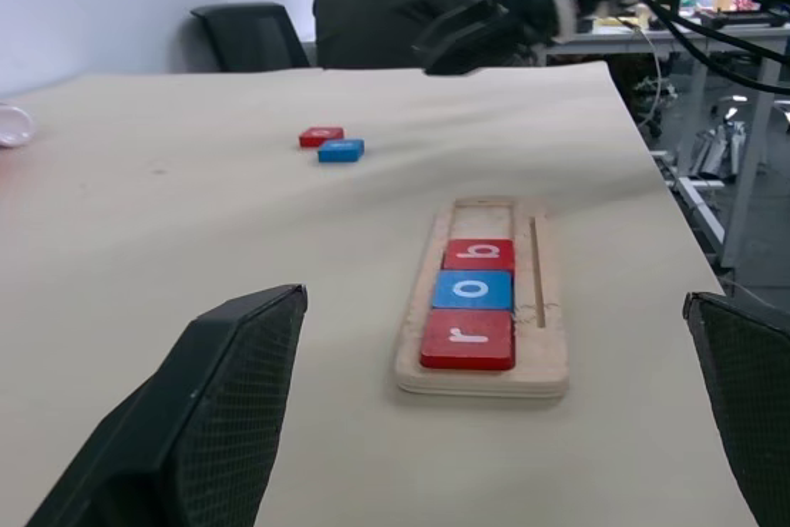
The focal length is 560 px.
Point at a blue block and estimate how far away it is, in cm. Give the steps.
Pixel: (460, 289)
Opposite edges: (436, 290), (511, 290)
Apparent span = 511 - 436 = 75 px
Actual span ≈ 3.0 cm
Distance from the camera = focal length * actual span / apparent span = 560 * 3.0 / 75 = 22.4 cm
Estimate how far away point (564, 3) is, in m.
0.35
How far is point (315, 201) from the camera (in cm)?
35.7
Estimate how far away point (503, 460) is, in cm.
17.1
